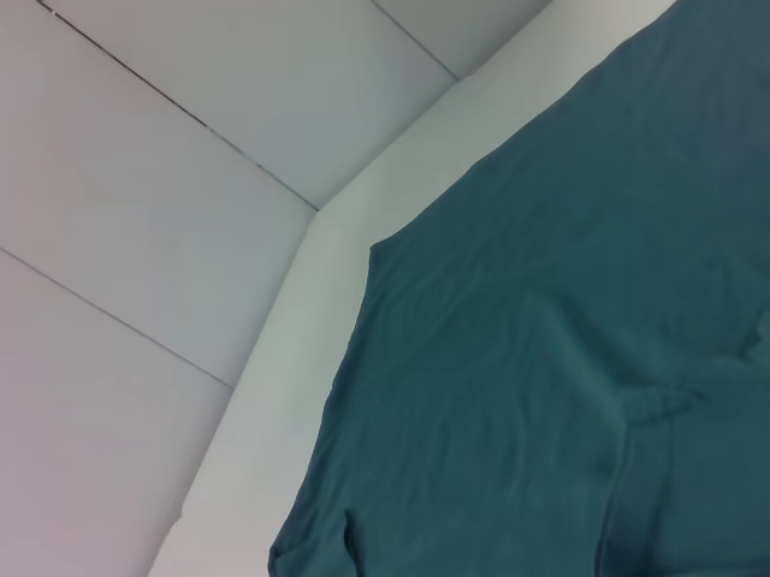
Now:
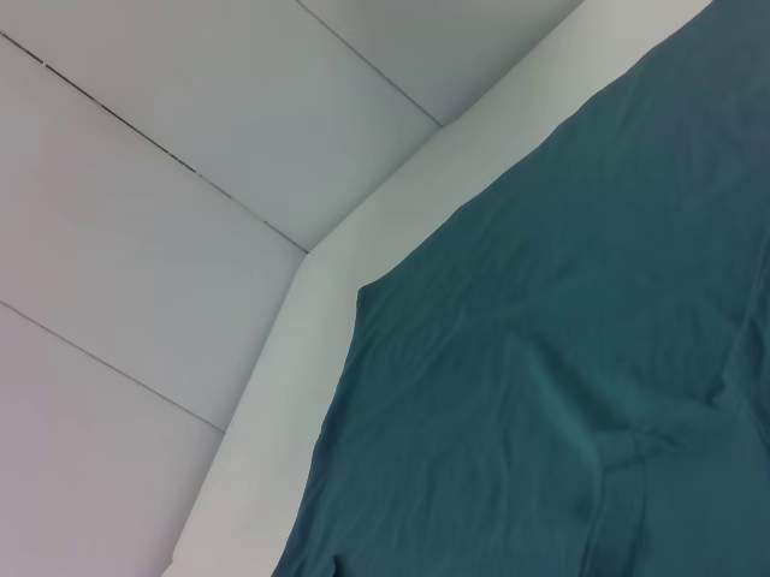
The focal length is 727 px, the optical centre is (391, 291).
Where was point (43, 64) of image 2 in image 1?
[53, 12]
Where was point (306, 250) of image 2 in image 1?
[316, 208]
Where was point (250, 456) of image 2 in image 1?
[260, 411]
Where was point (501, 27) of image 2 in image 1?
out of view
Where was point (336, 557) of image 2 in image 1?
[347, 511]
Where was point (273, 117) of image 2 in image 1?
[285, 68]
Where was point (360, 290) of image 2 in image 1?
[372, 247]
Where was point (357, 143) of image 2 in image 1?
[371, 97]
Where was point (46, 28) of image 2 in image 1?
out of view
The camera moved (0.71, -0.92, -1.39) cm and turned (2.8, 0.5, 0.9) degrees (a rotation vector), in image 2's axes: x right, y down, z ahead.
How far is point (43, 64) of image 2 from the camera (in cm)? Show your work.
Same point in image 1: (53, 12)
Lens distortion: small
With the camera's turn undone = (53, 12) rotated by (-2.8, -0.5, -0.9) degrees = (47, 56)
Shift in y = 56 - 64 = -8 px, too small to triangulate
Depth ≈ 114.7 cm
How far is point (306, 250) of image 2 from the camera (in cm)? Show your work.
Same point in image 1: (316, 208)
Lens distortion: small
With the camera's turn undone = (316, 208) rotated by (-2.8, -0.5, -0.9) degrees = (309, 245)
Shift in y = 245 - 250 = -5 px, too small to triangulate
Depth ≈ 134.0 cm
